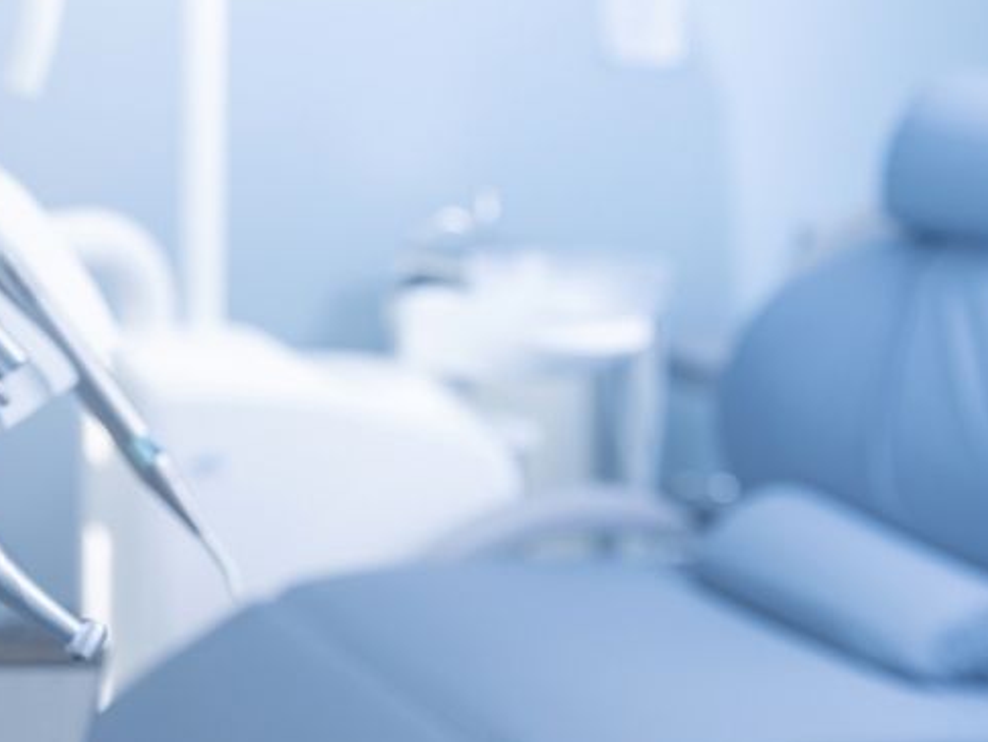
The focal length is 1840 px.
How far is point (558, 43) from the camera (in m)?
2.771
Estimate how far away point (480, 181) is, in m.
2.769
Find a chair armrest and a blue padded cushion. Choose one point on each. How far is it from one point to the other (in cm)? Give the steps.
Chair armrest: at (566, 521), depth ≈ 196.5 cm
Blue padded cushion: at (972, 417), depth ≈ 183.9 cm
Gap in the image plane ≈ 40.1 cm
Depth gap = 196.5 − 183.9 = 12.6 cm
Straight-line distance = √(gap in the image plane² + depth gap²) = √(40.1² + 12.6²) = 42.0 cm
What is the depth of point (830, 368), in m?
1.995
